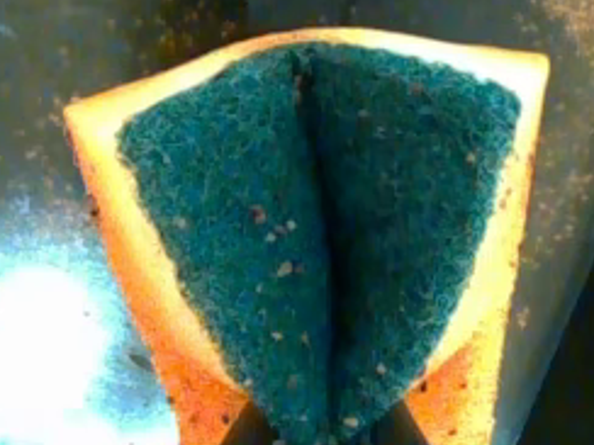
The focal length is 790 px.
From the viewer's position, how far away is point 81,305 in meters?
0.198

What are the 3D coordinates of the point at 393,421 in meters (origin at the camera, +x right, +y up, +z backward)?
(0.010, -0.020, -0.082)

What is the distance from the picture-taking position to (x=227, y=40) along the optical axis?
187 millimetres

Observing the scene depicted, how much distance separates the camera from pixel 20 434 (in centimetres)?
20.3

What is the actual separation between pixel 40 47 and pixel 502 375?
0.147 metres

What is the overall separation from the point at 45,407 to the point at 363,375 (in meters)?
0.145

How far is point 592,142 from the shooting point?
8.12 inches

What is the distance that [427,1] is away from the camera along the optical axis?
0.191 meters

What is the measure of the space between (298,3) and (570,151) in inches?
3.23

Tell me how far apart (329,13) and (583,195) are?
3.30 inches

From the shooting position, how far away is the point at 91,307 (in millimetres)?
198

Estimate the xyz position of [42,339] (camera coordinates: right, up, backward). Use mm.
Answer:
(-62, -28, -198)

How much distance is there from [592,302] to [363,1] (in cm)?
10.0

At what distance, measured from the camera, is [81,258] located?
19.5 centimetres

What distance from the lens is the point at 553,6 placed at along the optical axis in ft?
0.642

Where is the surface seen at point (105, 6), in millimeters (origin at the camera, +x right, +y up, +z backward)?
(-44, 50, -181)

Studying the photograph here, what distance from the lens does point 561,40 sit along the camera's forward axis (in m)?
0.198
